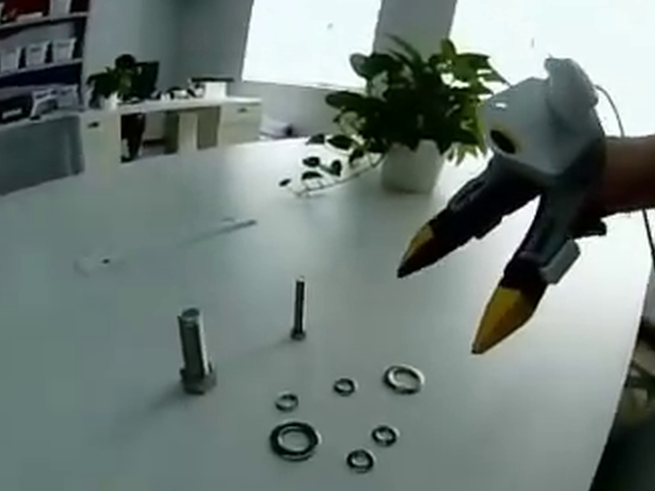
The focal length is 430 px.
Input: From where the camera stands, is pixel (x=97, y=339) or pixel (x=605, y=455) closer?
a) pixel (x=97, y=339)
b) pixel (x=605, y=455)
Output: b
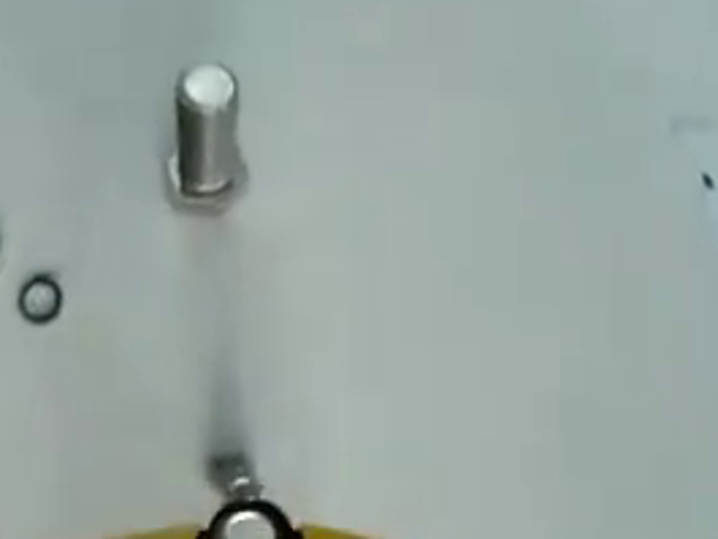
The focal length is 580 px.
Input: From where the camera stands, is pixel (x=686, y=139) or pixel (x=96, y=196) closer?
a) pixel (x=686, y=139)
b) pixel (x=96, y=196)
Output: b
